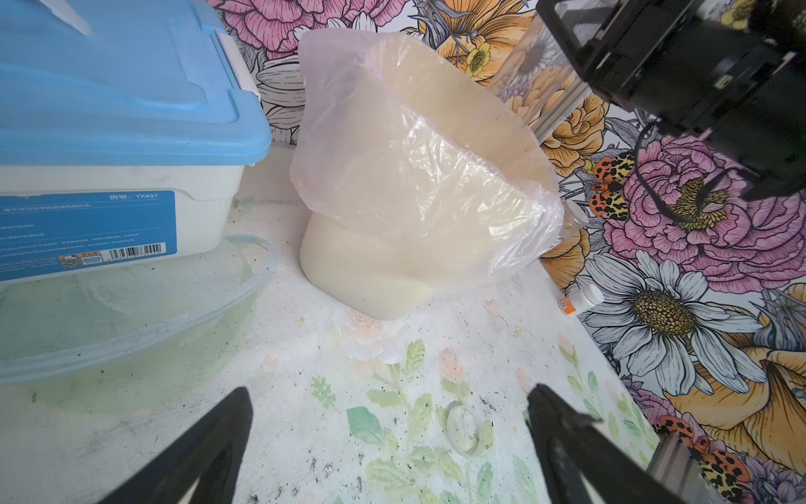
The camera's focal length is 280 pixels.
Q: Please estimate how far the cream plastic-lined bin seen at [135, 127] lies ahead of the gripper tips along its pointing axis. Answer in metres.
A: 0.137 m
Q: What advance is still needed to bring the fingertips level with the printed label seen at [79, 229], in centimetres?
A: 14.7 cm
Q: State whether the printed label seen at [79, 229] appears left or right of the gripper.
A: left
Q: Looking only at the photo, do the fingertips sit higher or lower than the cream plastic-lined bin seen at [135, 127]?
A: lower
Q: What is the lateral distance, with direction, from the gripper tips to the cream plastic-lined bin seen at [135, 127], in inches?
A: left by 6.7 in
